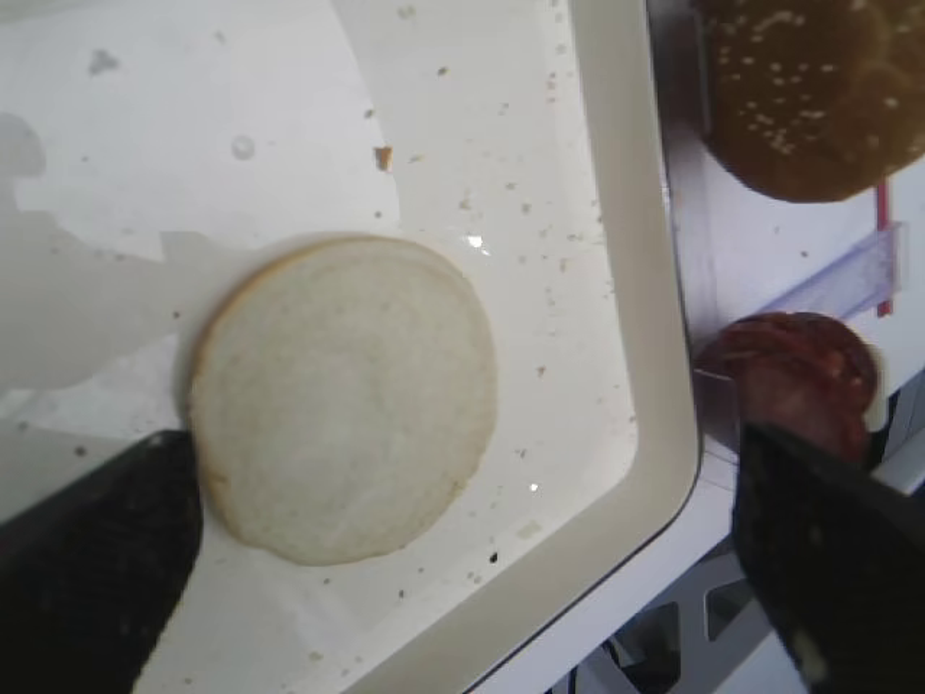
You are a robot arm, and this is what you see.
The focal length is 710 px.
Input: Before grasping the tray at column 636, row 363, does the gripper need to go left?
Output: No
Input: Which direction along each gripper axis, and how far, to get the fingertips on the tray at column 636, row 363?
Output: Right: 2.7 in, down: 1.9 in, forward: 5.7 in
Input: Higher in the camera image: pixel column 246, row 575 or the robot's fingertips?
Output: The robot's fingertips
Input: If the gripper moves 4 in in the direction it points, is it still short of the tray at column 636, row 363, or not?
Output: Yes
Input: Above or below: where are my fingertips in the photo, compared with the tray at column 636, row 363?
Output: Below
